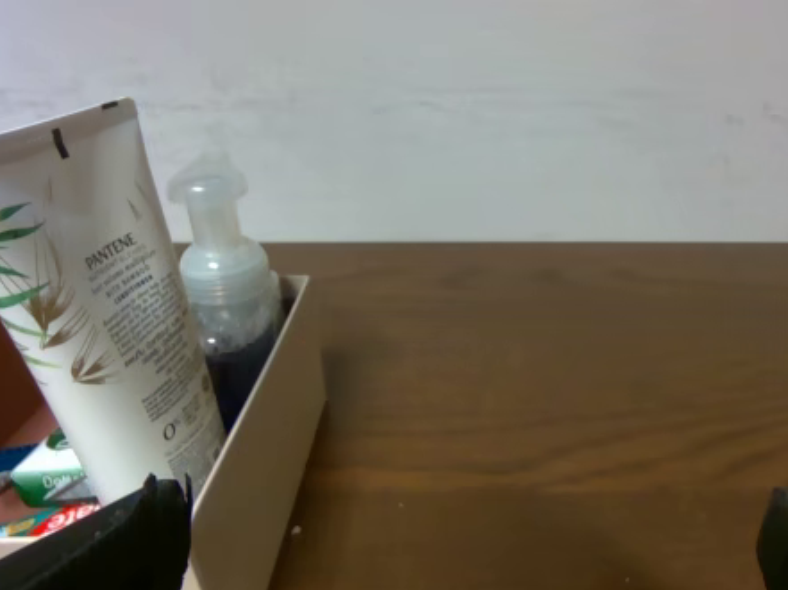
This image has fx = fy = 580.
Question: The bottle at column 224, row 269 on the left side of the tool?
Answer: Yes.

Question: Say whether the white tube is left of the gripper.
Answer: Yes.

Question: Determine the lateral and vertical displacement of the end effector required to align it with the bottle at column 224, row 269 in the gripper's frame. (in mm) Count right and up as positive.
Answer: [-120, -22]

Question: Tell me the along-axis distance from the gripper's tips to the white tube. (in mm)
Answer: 88

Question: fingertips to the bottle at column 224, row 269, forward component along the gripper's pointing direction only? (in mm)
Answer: 189

